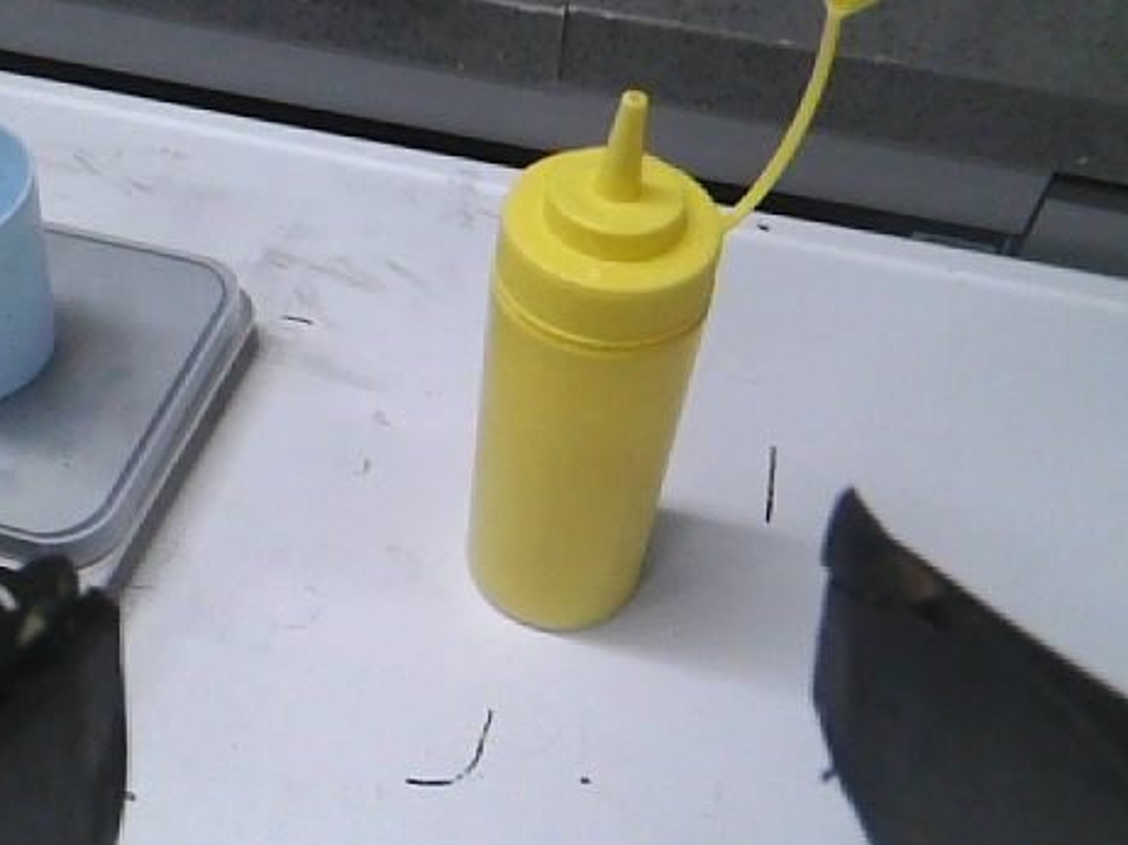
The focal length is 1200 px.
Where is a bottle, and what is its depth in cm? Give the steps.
Position in the image: (609, 235)
Edges: (503, 215), (708, 300)
Apparent size = √((708 - 503)² + (300 - 215)²) = 222 px
Actual size ≈ 6.0 cm
Distance = focal length × actual size / apparent size = 1200 × 6.0 / 222 = 32.4 cm
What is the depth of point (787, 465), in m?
0.478
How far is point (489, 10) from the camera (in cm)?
54.4
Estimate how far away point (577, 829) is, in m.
0.372
